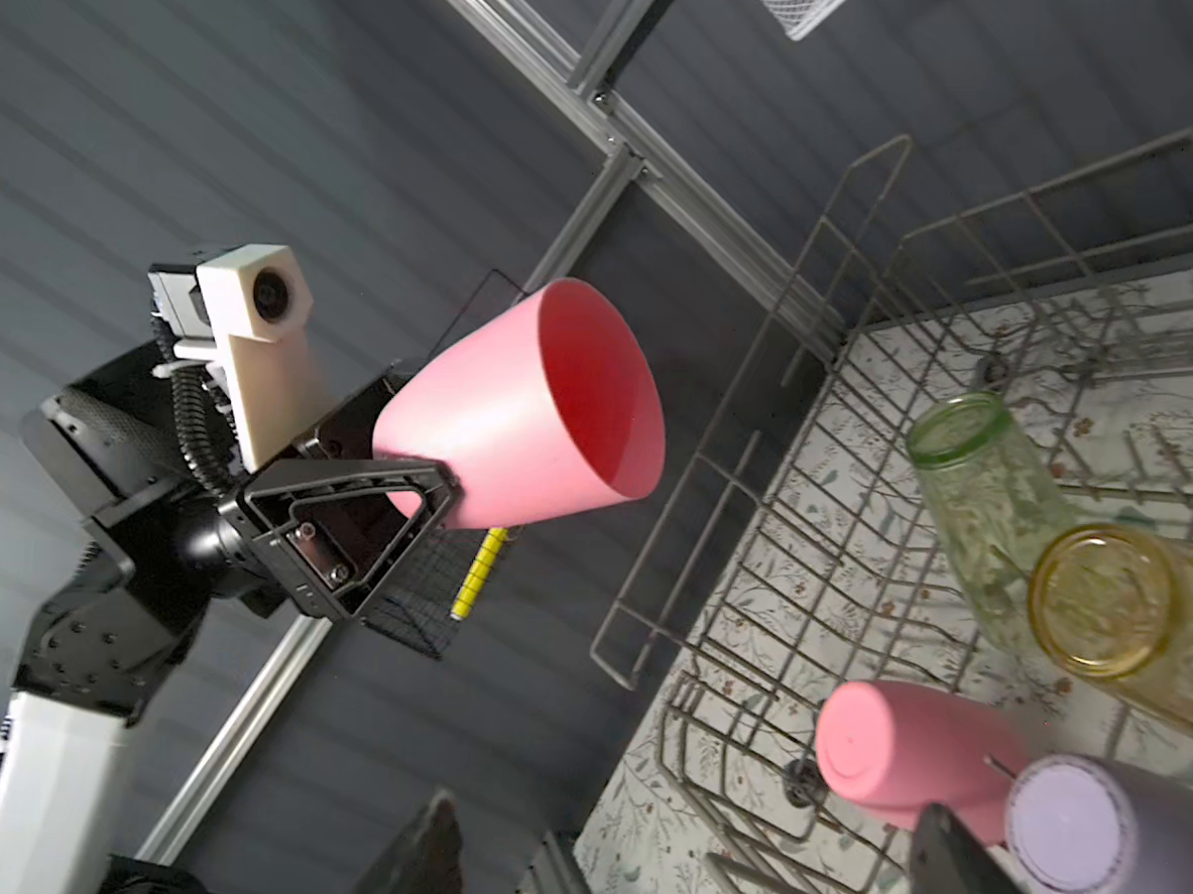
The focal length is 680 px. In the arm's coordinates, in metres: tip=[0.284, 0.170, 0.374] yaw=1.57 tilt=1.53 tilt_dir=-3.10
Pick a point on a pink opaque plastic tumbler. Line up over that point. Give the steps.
Pink opaque plastic tumbler: at (904, 742)
Where the gripper would land: below the picture
Error right in the picture ~ -0.072 m
Error up in the picture ~ 0.177 m
Picture right, in the arm's axes = (cos(yaw), sin(yaw)) = (cos(1.57), sin(1.57)) = (0.001, 1.000)
Picture up, in the arm's axes = (-sin(yaw), cos(yaw)) = (-1.000, 0.001)
Move = error right * picture right + error up * picture up = -0.072 * (0.001, 1.000) + 0.177 * (-1.000, 0.001) = (-0.177, -0.072) m
New position = tip + move = (0.284, 0.170) + (-0.177, -0.072) = (0.107, 0.098) m
Distance to move = sqrt((-0.177)**2 + (-0.072)**2) = 0.191 m
Lined up already (within 0.02 m)? 0.191 >= 0.02, so no
